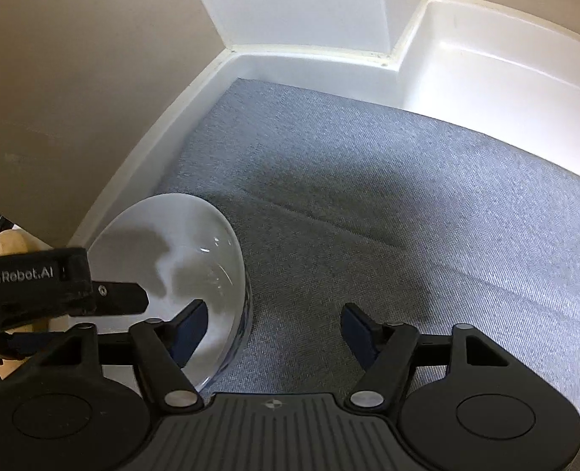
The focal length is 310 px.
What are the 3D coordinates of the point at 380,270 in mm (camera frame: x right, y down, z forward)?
(51, 19, 171)

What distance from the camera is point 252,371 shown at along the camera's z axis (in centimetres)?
16.7

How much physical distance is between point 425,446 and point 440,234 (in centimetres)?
14.7

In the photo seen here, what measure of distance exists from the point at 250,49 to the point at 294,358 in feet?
0.796

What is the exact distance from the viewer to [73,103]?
6.40 inches

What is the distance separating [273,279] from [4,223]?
41.3 cm

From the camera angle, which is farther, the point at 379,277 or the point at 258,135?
the point at 258,135

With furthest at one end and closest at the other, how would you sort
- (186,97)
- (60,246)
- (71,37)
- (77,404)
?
(186,97) > (60,246) > (71,37) > (77,404)

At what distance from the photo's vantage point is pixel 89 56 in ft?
0.514

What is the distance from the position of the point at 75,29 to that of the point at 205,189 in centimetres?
15.5

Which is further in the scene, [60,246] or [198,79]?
[198,79]

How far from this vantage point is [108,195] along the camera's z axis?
21.2 cm

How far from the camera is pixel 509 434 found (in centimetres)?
4.0

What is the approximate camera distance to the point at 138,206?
0.162m

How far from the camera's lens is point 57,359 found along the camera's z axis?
6.4cm

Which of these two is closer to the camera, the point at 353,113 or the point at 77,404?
the point at 77,404

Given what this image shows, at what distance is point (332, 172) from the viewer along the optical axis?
20.5cm

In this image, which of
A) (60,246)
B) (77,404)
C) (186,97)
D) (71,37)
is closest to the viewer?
(77,404)

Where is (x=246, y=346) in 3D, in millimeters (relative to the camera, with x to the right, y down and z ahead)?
(-24, 64, 174)

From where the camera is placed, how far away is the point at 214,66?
9.84 inches

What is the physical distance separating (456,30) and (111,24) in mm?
302

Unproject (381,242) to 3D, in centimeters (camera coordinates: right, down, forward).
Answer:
(5.3, 0.4, 17.8)

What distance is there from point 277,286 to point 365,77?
162 millimetres
